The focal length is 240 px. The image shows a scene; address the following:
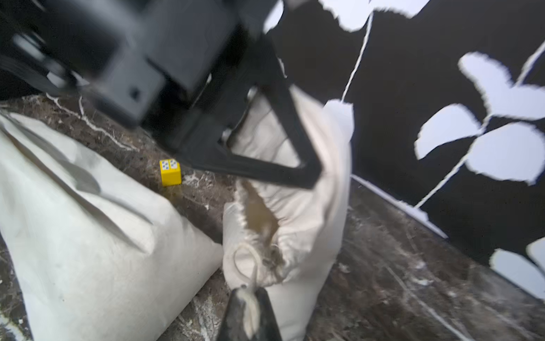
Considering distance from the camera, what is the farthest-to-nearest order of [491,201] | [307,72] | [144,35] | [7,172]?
[307,72] > [491,201] > [7,172] > [144,35]

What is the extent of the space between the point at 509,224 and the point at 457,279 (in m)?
0.114

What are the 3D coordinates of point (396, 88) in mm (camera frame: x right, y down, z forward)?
(200, -126, 407)

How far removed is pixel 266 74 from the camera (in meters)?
0.108

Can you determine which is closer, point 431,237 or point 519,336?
point 519,336

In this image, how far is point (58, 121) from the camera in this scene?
0.411 meters

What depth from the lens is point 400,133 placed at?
1.419ft

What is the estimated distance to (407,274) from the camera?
35.5cm

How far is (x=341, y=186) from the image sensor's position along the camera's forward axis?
0.147 metres

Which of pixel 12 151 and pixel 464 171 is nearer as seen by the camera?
pixel 12 151

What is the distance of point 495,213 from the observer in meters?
0.397

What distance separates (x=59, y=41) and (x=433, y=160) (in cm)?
48.2

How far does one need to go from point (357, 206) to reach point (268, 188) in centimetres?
32.8

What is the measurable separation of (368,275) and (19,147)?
16.69 inches

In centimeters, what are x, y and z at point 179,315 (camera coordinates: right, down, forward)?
(-10.1, 14.6, 24.9)

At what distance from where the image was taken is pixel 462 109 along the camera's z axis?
1.212 feet

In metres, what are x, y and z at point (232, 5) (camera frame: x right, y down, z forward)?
(-0.013, -0.050, 0.074)

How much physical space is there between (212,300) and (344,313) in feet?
0.513

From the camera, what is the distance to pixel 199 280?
0.242m

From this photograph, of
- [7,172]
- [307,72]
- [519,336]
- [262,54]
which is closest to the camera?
[262,54]

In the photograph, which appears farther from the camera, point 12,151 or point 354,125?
point 354,125

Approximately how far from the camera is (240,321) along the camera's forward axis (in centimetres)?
7.2

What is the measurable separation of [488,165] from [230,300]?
0.440 metres
